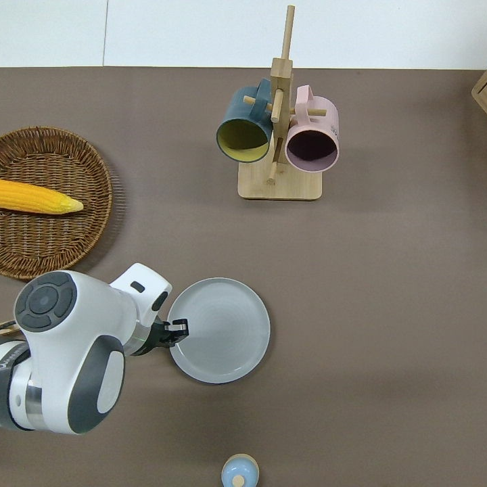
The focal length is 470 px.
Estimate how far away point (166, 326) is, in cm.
73.1
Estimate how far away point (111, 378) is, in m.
0.538
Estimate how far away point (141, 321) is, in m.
0.627
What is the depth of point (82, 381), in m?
0.503
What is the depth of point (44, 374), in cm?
49.3
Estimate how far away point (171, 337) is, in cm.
78.2
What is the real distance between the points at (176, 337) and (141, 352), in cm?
8.1
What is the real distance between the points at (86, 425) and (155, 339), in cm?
18.8
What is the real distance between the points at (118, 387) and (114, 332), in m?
0.065
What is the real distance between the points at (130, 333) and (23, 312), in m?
0.143
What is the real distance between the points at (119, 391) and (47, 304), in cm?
13.9
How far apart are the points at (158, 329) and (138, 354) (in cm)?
4.5
